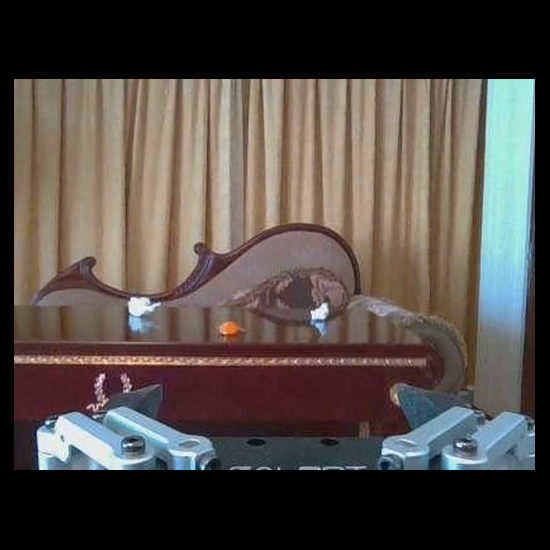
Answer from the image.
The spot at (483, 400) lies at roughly 2.66 m from the camera.
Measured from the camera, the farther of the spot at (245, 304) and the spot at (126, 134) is the spot at (126, 134).
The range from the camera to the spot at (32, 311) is 1.19 m.
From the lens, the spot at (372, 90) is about 3.09 m away.
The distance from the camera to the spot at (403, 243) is 3.20 m.
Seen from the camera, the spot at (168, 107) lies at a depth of 2.96 m.
